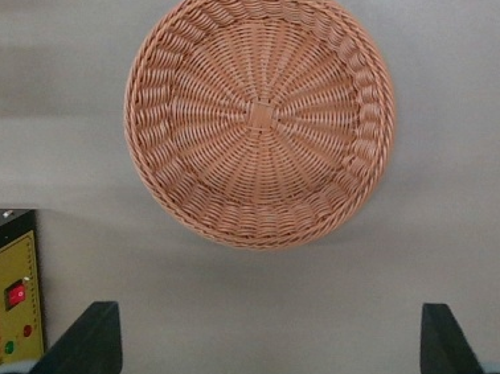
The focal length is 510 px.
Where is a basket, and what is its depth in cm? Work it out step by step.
Position in the image: (261, 101)
Opposite edges: (125, 113), (393, 113)
Size in the image = 393 - 125 = 268 px
Actual size ≈ 28.9 cm
Distance from the camera = focal length * actual size / size in the image = 510 * 28.9 / 268 = 55.0 cm
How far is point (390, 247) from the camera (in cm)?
62.8
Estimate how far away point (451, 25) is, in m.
0.583
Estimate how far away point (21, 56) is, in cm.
59.7
